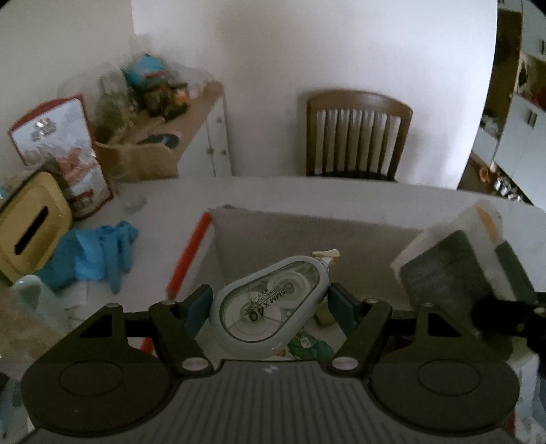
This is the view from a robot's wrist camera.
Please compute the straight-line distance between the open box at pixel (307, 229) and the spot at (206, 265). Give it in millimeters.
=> about 99mm
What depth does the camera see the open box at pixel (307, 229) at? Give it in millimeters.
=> about 232mm
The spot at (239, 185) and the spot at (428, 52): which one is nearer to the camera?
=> the spot at (239, 185)
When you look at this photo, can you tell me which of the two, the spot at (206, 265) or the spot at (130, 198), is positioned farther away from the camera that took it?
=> the spot at (130, 198)
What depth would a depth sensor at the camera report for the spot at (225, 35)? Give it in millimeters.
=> about 747mm
